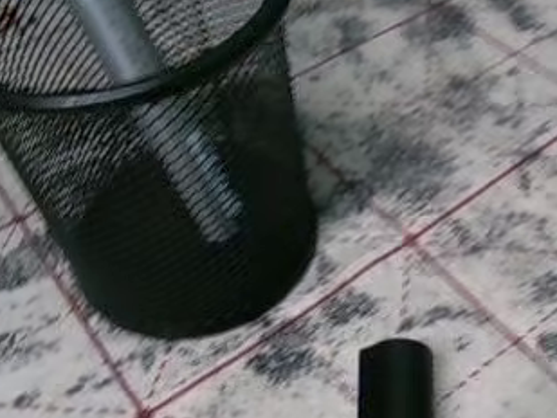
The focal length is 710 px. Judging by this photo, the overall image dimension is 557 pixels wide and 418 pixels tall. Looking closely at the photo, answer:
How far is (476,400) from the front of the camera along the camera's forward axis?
19.5cm

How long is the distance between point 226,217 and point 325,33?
0.500 feet

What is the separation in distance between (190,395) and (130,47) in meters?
0.099

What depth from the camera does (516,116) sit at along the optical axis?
0.267 metres

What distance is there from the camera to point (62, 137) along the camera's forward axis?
0.533 ft

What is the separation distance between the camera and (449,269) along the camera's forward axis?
22.6 centimetres

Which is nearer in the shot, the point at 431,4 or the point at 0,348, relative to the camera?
the point at 0,348

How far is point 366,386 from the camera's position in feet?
0.589

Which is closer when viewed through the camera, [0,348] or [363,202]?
[0,348]

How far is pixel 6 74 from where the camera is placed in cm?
20.0

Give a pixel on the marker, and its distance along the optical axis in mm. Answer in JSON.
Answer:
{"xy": [397, 411], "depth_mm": 165}

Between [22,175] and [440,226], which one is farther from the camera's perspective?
[440,226]

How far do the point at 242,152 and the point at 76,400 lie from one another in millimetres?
91

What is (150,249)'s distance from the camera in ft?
0.632

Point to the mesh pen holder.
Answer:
(159, 191)

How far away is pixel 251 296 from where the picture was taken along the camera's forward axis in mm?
219

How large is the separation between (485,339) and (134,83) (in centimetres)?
12.6

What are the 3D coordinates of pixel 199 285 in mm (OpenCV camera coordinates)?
(-22, 22, 207)

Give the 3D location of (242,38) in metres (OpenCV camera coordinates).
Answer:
(-0.007, -0.037, 0.159)
